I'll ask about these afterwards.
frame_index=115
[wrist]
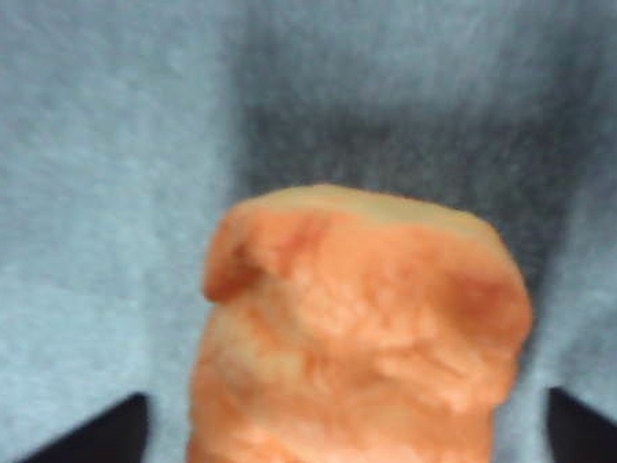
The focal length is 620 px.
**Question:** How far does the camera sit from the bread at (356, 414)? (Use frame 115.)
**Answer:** 8.7 centimeters

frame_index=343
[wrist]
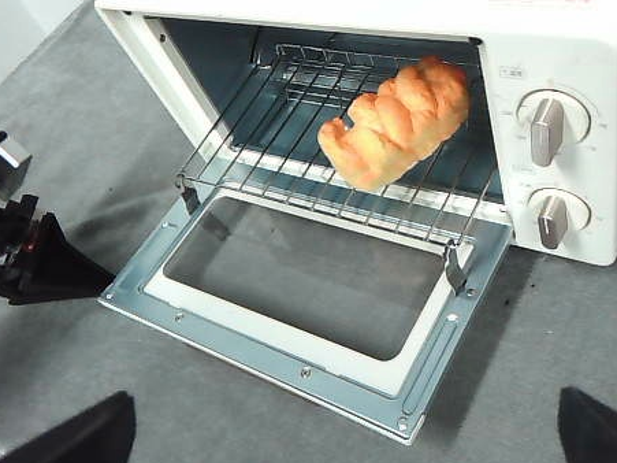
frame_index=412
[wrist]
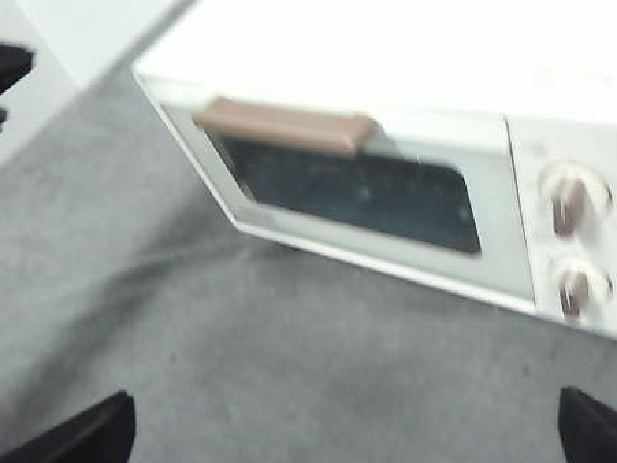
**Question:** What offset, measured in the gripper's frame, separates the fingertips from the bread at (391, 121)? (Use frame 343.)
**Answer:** right 2.9 centimeters, up 1.2 centimeters and forward 29.8 centimeters

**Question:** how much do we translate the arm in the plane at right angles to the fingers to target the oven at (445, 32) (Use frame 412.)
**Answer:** right 5.8 centimeters and up 6.6 centimeters

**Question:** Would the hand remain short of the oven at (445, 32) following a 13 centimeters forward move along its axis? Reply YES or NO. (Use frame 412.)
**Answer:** YES

